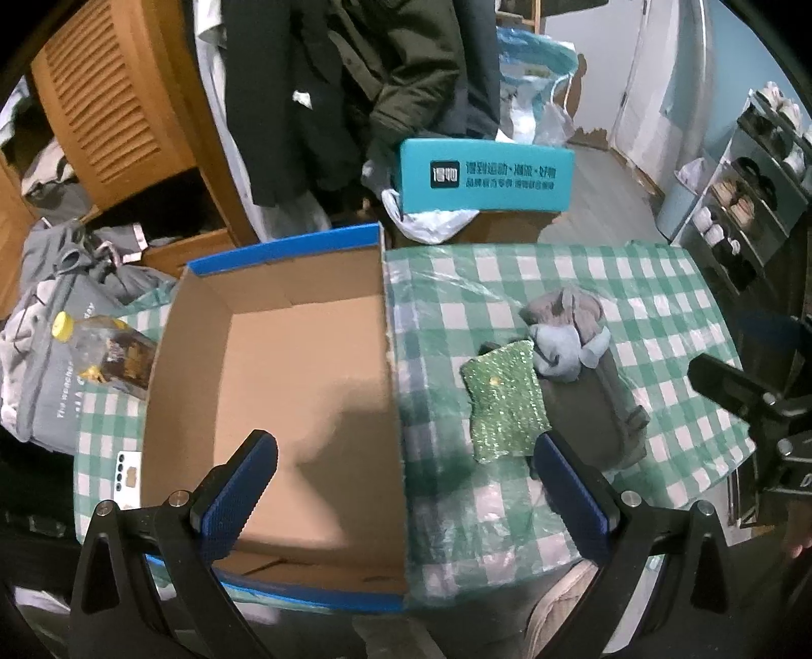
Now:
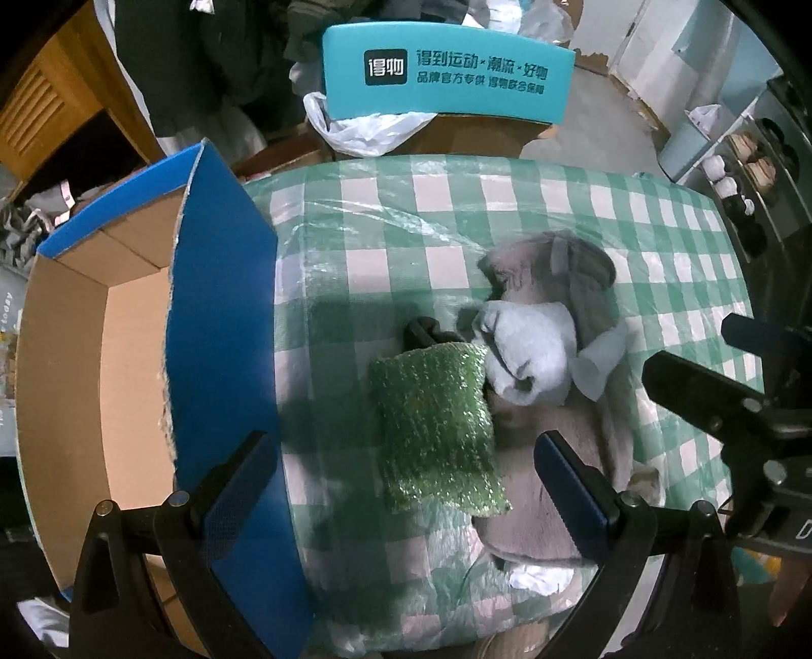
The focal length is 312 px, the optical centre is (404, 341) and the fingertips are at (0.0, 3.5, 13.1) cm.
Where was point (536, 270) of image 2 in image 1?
[554, 310]
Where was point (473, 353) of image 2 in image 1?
[527, 346]
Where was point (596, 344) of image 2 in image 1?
[591, 342]
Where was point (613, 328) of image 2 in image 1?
[600, 333]
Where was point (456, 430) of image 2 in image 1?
[521, 395]
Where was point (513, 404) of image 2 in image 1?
[549, 375]
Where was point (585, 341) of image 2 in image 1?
[585, 341]
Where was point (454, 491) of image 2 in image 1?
[521, 439]
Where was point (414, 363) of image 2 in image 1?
[494, 356]
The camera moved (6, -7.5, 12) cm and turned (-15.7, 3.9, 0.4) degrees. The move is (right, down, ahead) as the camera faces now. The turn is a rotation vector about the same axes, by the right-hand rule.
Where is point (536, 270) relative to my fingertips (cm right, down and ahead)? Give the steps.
Match in image 1: (554, 310)
Lens distortion: small
Corrected for the turn = (554, 310) rotated by (15.7, -3.9, -0.4) degrees = (537, 220)
Shift in y = 220 - 270 = -50 px
Pixels from centre = 220 - 341 = -121 px
Depth = (focal length * move down - pixels from centre * move ahead) / shift = (312 * (-7.5) - (-121) * 12) / (-50) = (-2340 - (-1452)) / (-50) = -888 / (-50) = 17.8 cm
Right of the camera: about 8.2 cm
Down from the camera: about -4.4 cm
Offset = (right, down, depth) - fingertips = (8.2, -4.4, 17.8) - (0.0, 3.5, 13.1) = (8.2, -7.9, 4.7) cm
Is that point where the fingertips would close? no
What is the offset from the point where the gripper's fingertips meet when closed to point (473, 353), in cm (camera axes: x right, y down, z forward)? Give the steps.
Match in image 1: (527, 346)
Lens distortion: small
Corrected for the turn = (527, 346) rotated by (15.7, -3.9, -0.4) degrees = (506, 259)
Shift in y = 259 - 353 = -94 px
Pixels from centre = 259 - 341 = -82 px
Depth = (focal length * move down - pixels from centre * move ahead) / shift = (312 * (-7.5) - (-82) * 12) / (-94) = (-2340 - (-984)) / (-94) = -1356 / (-94) = 14.4 cm
Right of the camera = (x - centre x) * depth / focal length = (473 - 404) * 14.4 / 312 = 3.2 cm
Down from the camera = (y - centre y) * depth / focal length = (353 - 341) * 14.4 / 312 = 0.6 cm
Offset = (right, down, depth) - fingertips = (3.2, 0.6, 14.4) - (0.0, 3.5, 13.1) = (3.2, -2.9, 1.3) cm
Is that point where the fingertips would close? no
